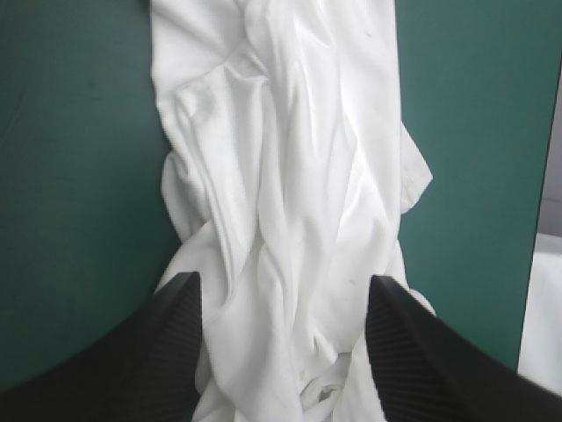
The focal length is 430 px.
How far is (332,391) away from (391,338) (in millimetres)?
205

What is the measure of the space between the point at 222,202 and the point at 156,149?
0.060 metres

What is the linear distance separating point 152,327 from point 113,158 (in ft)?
0.610

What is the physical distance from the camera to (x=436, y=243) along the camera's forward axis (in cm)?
32.5

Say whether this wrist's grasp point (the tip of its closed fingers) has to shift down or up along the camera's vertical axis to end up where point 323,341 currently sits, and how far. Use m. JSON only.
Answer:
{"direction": "down", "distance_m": 0.062}

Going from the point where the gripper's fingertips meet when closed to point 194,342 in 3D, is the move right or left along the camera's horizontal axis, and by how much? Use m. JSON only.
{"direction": "left", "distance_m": 0.023}

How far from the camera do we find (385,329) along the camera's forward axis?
0.104 m

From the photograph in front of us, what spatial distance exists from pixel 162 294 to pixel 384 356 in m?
0.055

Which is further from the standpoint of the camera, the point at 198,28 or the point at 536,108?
the point at 536,108

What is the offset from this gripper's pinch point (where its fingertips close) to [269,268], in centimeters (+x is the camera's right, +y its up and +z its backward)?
(-0.7, -1.0, -11.3)

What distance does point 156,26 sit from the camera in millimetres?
257

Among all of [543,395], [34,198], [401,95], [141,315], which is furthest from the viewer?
[401,95]

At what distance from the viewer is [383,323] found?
106 mm

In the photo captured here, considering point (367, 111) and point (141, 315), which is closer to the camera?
point (141, 315)

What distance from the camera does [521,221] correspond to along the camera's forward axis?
13.72 inches

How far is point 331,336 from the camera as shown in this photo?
27.8 centimetres

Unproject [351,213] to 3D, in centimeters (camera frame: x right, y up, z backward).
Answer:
(4.7, -1.5, -28.1)

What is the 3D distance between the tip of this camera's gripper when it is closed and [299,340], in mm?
147

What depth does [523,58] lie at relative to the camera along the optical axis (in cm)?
34.2

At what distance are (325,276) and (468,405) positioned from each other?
0.629ft

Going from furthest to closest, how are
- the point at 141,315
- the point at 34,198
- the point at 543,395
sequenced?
the point at 34,198, the point at 141,315, the point at 543,395

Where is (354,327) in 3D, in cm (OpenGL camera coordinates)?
(4.8, -8.8, -28.1)

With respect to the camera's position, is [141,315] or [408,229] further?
[408,229]

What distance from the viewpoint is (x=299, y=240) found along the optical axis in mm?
243

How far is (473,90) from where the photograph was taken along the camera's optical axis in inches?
12.98

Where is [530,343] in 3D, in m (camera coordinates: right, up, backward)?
(0.215, -0.131, -0.375)

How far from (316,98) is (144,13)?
11.2cm
